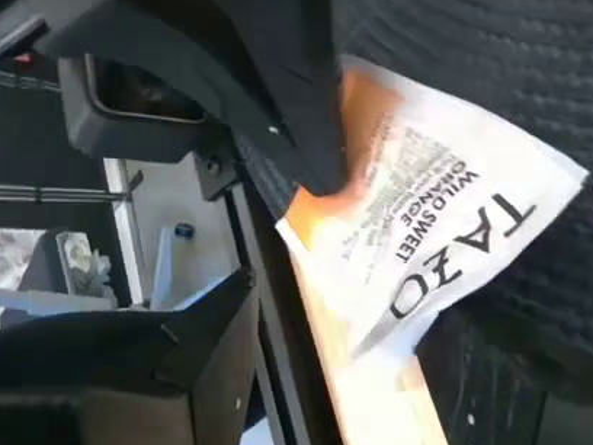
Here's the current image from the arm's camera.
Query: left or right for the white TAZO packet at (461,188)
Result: right
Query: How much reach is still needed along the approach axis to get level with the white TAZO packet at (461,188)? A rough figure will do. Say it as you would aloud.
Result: one centimetre
